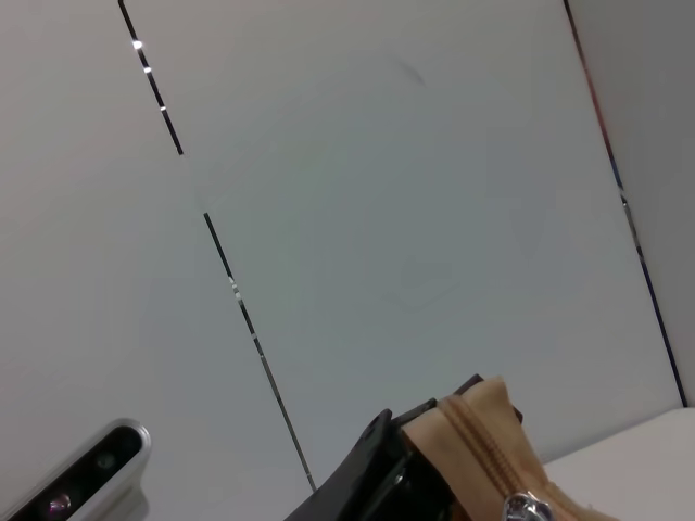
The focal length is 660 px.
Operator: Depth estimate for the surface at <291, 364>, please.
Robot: 633mm
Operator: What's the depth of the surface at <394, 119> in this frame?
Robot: 614mm
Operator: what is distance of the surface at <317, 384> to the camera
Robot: 641mm
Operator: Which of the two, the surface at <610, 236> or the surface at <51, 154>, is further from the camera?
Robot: the surface at <610, 236>
